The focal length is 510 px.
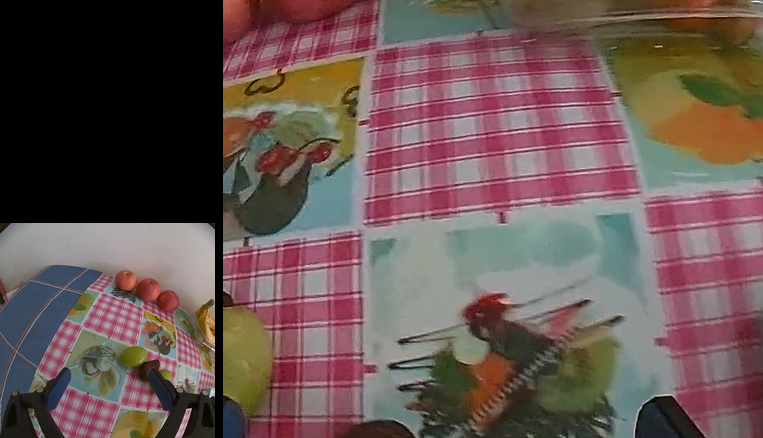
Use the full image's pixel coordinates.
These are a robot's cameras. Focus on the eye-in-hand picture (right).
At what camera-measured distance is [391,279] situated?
210 mm

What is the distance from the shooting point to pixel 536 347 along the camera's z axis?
0.634 ft

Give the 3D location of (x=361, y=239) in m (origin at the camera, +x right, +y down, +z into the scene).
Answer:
(-0.059, 0.009, 0.219)

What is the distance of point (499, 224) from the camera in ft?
0.709

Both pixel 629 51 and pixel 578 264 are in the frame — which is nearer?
pixel 578 264

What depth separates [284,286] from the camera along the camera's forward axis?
212 mm

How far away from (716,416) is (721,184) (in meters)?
0.102

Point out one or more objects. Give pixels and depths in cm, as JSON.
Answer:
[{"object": "pink-check fruit-print cloth", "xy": [506, 125], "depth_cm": 24.0}]

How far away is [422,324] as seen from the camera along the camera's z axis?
0.658ft

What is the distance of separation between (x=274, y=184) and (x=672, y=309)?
19.6cm

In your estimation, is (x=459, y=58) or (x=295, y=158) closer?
(x=295, y=158)

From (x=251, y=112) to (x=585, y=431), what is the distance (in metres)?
0.243

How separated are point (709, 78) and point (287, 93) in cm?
23.6

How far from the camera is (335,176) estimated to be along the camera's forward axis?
0.236 meters

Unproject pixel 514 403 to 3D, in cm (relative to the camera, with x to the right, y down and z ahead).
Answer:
(0.9, 7.0, 18.4)

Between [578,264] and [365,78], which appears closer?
[578,264]

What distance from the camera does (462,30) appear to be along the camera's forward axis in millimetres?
284

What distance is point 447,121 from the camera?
245mm
